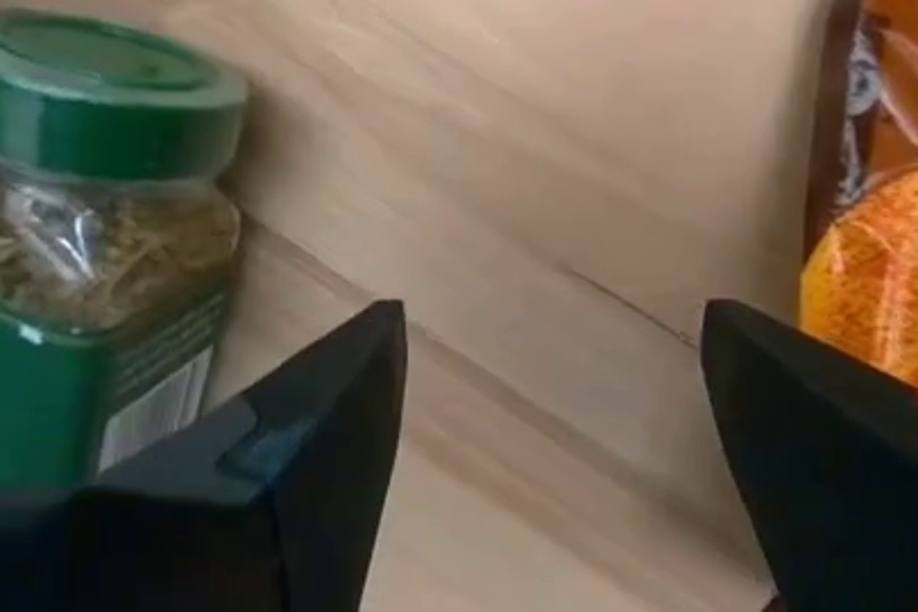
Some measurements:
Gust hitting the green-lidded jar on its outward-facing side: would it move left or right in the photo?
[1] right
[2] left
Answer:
[1]
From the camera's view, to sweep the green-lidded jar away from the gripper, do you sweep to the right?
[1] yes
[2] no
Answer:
[2]
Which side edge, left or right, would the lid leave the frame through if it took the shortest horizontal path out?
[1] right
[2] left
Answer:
[2]
